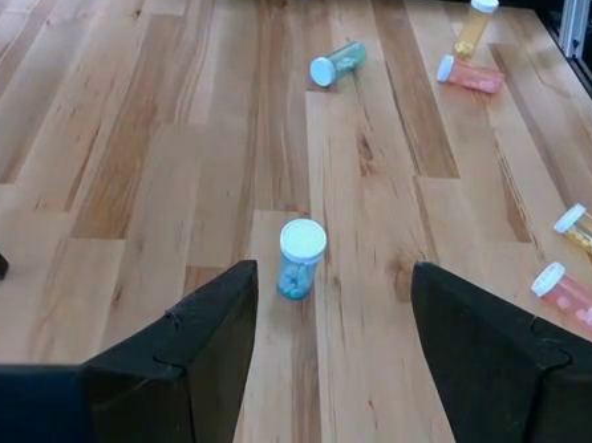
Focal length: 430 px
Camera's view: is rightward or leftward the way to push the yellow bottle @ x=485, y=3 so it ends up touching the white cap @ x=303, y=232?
Leftward.
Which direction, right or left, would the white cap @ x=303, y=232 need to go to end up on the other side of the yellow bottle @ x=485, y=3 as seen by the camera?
Right.
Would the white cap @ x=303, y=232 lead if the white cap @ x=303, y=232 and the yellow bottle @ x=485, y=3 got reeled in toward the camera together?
Yes.
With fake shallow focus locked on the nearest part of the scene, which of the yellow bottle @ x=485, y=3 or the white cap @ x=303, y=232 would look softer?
The yellow bottle.
